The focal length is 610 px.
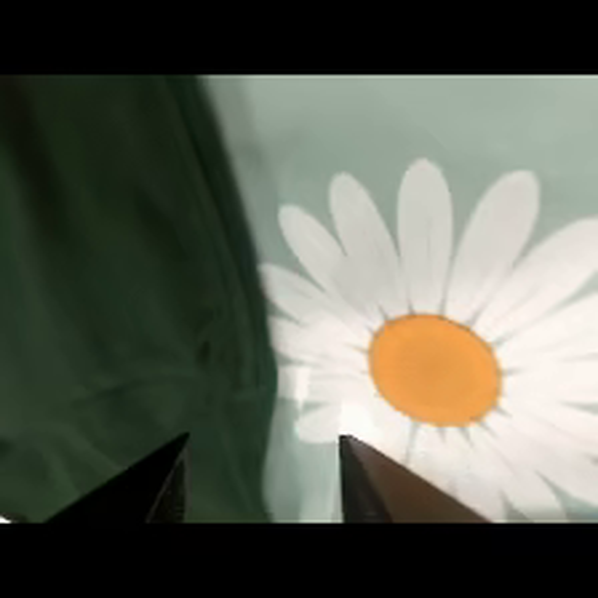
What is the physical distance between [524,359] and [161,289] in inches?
4.85

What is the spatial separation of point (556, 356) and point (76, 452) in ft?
0.768

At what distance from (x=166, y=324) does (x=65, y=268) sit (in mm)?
48

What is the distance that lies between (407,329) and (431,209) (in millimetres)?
39

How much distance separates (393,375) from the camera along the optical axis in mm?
196

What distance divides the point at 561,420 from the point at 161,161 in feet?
0.470

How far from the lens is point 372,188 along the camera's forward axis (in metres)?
0.165

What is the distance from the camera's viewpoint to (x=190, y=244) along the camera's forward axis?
20.6 centimetres

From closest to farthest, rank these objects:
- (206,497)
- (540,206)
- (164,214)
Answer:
(540,206) < (164,214) < (206,497)

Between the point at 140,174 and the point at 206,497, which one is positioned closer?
the point at 140,174

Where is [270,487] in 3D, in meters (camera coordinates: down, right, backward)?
(0.066, 0.005, -0.261)

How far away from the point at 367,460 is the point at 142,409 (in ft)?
0.413

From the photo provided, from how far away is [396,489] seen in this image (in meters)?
0.149

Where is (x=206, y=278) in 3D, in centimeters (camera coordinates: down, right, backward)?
(-1.8, -1.8, -21.1)

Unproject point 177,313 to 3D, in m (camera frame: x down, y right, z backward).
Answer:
(-0.007, -0.030, -0.225)

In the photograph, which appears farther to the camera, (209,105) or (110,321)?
(110,321)

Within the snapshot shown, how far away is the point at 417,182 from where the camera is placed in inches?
6.25

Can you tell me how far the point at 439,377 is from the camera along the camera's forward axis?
0.620ft

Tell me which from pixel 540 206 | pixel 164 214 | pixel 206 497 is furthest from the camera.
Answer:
pixel 206 497

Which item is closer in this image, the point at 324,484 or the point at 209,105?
the point at 209,105

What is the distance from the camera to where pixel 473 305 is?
17.0cm

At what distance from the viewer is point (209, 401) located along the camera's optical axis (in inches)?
9.59

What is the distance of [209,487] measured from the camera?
0.278 metres
